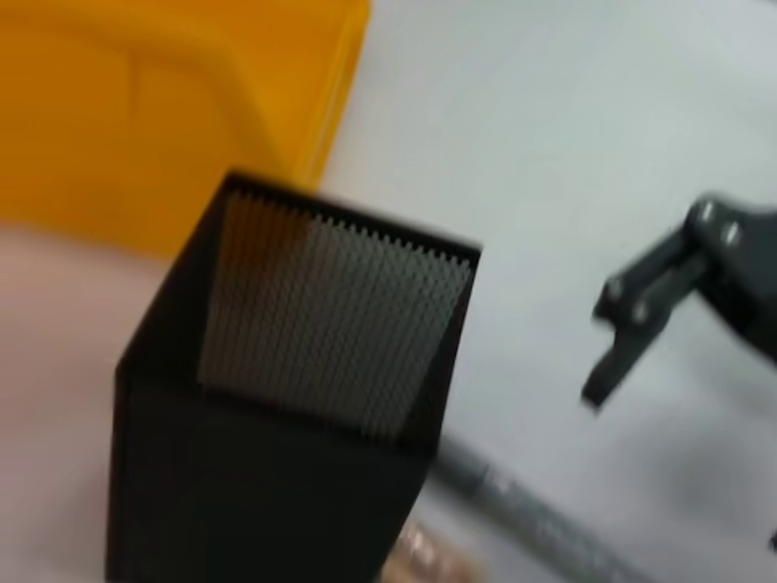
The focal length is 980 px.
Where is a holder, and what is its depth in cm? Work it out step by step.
Location: (292, 429)
Edge pixels: (119, 367), (438, 437)
Apparent span = √((438 − 119)² + (437 − 367)²) = 327 px
Actual span ≈ 7.2 cm
Distance from the camera = focal length × actual span / apparent span = 980 × 7.2 / 327 = 21.6 cm
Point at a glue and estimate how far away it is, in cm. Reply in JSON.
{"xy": [532, 525], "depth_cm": 33.6}
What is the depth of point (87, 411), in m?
0.324
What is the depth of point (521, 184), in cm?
47.0
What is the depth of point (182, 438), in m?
0.225
